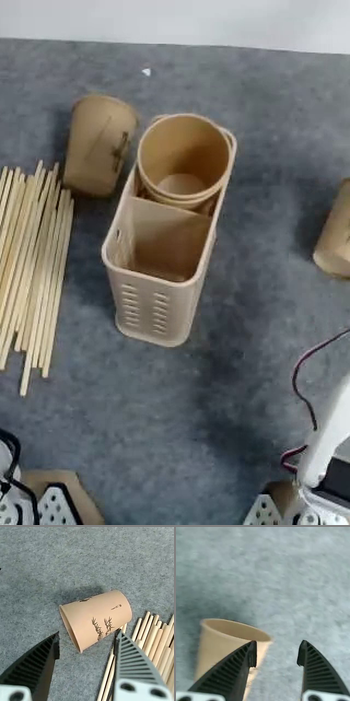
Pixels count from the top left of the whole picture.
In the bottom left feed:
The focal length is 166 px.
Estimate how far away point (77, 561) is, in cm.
31.5
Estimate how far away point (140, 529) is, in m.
0.322
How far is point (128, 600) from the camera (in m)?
0.280
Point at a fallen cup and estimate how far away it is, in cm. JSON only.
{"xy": [96, 620], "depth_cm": 21.4}
